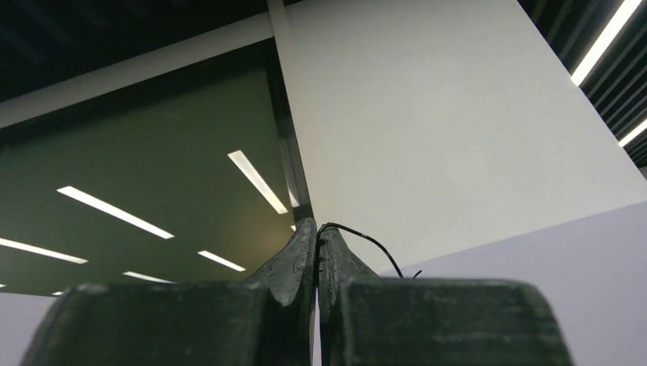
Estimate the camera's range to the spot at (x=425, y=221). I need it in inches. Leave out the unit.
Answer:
32.1
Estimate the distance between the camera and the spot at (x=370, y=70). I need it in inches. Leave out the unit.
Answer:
39.4
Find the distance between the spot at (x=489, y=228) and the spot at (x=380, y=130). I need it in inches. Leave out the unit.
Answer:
14.2
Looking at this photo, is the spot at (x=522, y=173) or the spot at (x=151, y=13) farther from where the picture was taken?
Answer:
spot at (x=151, y=13)
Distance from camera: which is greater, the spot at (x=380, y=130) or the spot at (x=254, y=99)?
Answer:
spot at (x=254, y=99)
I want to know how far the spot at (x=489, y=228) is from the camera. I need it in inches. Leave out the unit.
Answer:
30.6
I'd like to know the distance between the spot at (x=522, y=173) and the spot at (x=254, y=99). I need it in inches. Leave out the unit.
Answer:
30.1
